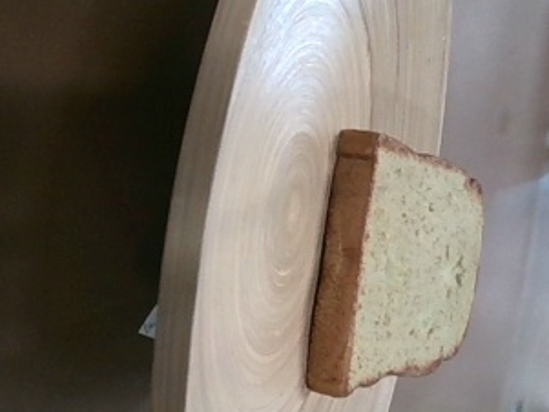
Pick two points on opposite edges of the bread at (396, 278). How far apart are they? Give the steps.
True span ≈ 9.3 cm
Edges: (381, 380), (415, 152)
Span in the image = √((415 − 381)² + (380 − 152)²) = 231 px
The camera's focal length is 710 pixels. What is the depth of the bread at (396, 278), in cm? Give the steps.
Distance from the camera = focal length × true span ÷ span in the image = 710 × 9.3 ÷ 231 = 28.6 cm
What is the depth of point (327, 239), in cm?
26.3
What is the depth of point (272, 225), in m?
0.231
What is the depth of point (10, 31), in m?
0.190
